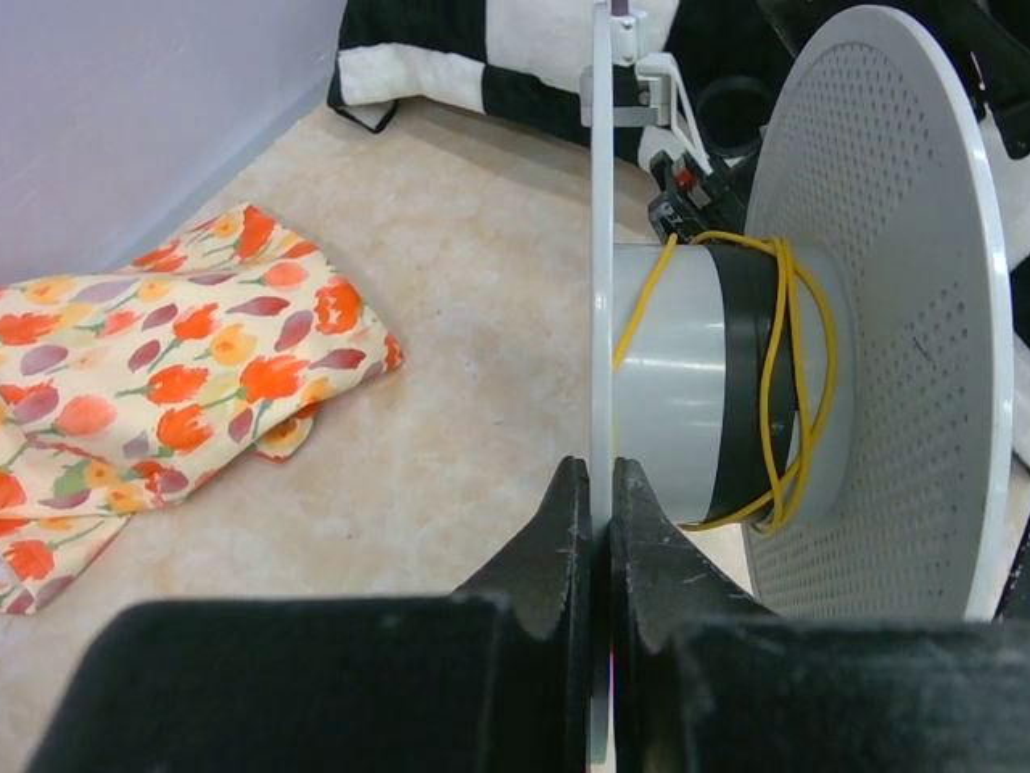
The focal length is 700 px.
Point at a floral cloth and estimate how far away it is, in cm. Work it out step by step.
Pixel: (103, 382)
Endpoints: (43, 278), (179, 501)
Apparent size = √((179 − 43)² + (501 − 278)²) = 261 px
Real size ≈ 17.8 cm
Depth = focal length × real size ÷ apparent size = 700 × 17.8 ÷ 261 = 47.7 cm
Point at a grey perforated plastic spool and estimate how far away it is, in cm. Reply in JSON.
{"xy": [876, 197], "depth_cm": 14.9}
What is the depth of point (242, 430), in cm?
45.6
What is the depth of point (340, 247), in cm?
58.9
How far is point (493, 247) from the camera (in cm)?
59.0
